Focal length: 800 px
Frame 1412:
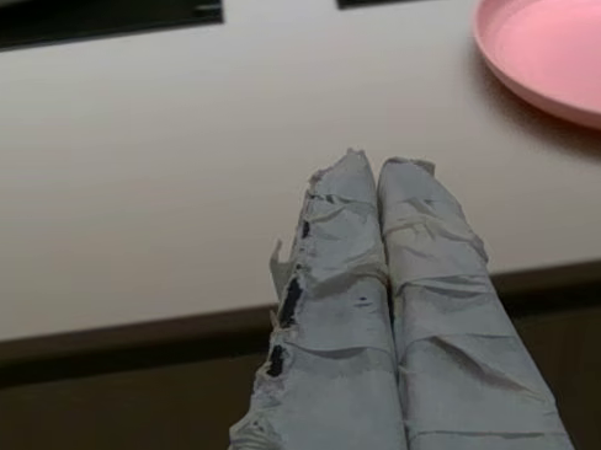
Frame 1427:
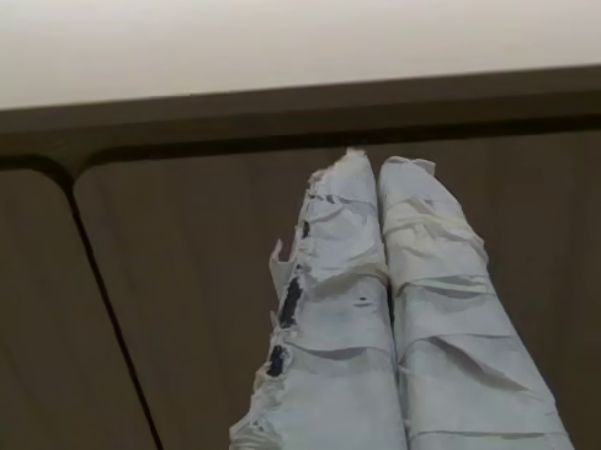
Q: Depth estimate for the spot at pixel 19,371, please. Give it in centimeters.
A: 56.1 cm.
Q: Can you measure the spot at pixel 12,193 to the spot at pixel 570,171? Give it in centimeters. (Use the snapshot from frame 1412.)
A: 32.0 cm.
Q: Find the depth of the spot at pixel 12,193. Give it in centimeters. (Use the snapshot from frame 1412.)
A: 46.6 cm.
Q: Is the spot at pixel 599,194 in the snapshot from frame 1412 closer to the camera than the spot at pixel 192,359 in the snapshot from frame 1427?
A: Yes.
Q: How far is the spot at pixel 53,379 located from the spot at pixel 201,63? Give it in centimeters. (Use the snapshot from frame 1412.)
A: 24.0 cm.
